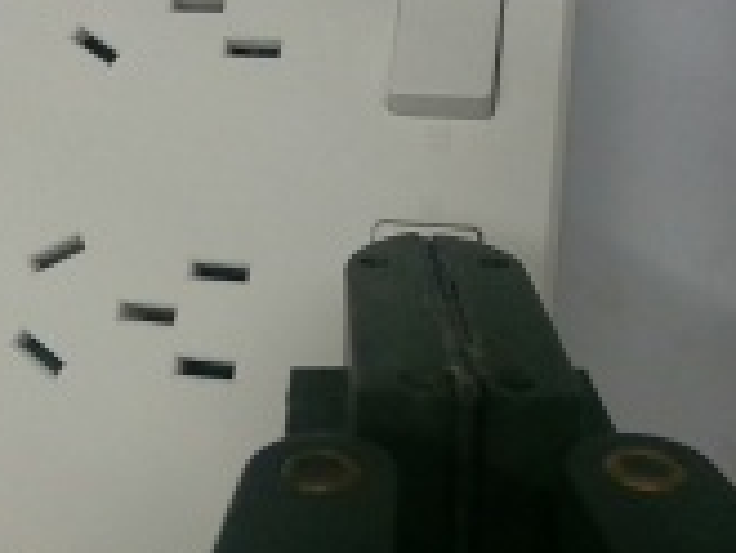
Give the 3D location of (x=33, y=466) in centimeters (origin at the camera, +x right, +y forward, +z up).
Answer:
(-4.3, 12.5, -2.5)

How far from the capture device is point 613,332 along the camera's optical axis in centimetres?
14.0

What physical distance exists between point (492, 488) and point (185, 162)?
72 mm

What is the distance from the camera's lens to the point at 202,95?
0.131 m

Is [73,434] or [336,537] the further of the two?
[73,434]

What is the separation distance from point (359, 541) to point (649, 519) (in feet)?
0.065

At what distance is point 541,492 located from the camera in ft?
0.247

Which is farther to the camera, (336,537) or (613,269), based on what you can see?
(613,269)

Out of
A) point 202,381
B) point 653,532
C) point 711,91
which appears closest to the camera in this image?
point 653,532

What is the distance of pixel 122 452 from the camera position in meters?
0.123

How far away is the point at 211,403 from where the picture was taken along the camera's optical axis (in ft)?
0.401

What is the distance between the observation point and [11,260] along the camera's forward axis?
0.131 metres

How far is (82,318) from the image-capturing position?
0.128 meters

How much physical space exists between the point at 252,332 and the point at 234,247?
0.012 meters

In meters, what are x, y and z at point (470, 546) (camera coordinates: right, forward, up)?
(0.008, 0.078, -0.022)

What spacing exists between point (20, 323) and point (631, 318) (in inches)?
3.35

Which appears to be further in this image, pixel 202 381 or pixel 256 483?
pixel 202 381

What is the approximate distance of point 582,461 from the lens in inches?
2.86

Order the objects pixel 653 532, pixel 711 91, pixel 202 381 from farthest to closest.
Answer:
pixel 711 91 > pixel 202 381 > pixel 653 532

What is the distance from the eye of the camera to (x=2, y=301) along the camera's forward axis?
0.130 m

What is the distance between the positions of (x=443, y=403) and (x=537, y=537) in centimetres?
1.3

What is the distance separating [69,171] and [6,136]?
0.012 metres

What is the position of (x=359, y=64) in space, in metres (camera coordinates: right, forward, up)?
(-0.001, 0.128, 0.028)
